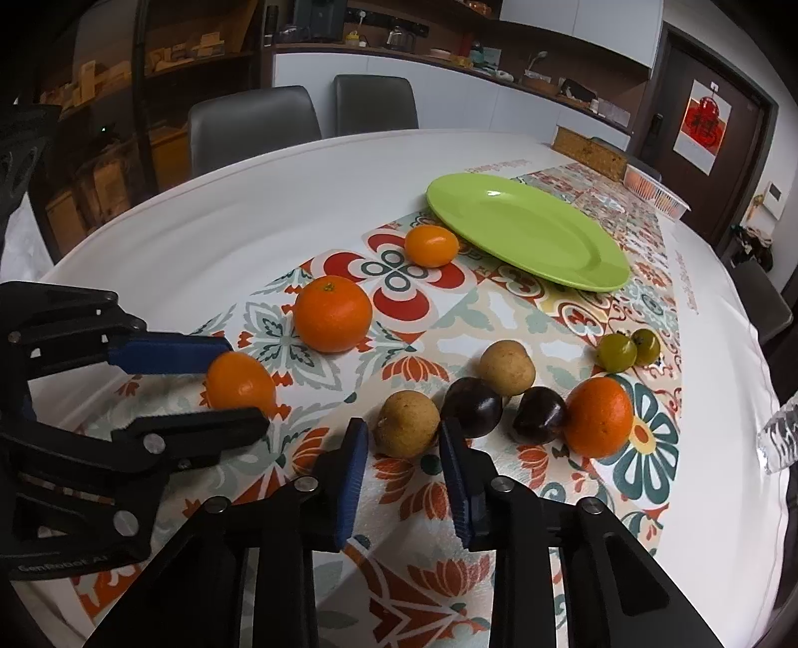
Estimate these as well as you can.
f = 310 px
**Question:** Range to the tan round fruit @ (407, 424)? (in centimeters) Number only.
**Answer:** 11.3

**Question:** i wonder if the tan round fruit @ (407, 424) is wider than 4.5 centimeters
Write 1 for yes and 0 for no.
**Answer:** 0

